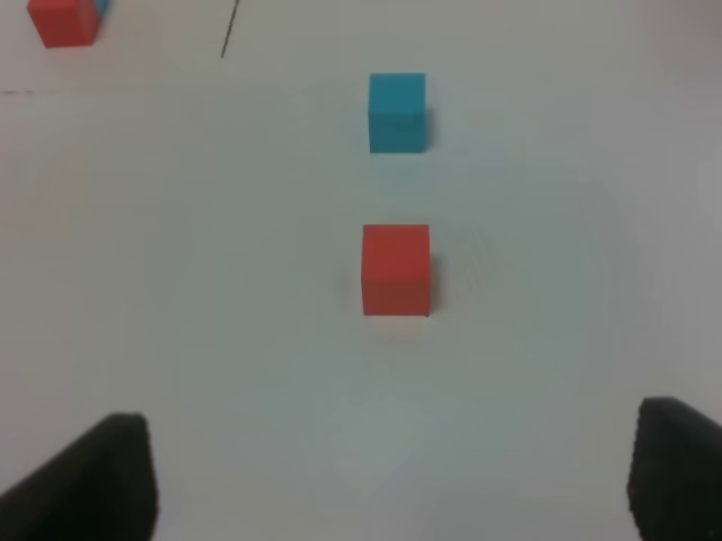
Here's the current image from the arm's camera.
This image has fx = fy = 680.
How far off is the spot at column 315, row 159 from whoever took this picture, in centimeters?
Looks like 46.4 centimeters.
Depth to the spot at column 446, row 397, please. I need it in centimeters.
35.6 centimeters or so.
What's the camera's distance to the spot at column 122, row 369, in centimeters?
Roughly 37.3 centimeters from the viewpoint.
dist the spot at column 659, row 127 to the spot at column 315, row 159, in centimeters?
Roughly 23.6 centimeters in a straight line.
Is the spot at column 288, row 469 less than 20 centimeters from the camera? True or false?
false
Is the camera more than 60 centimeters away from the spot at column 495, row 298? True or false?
false
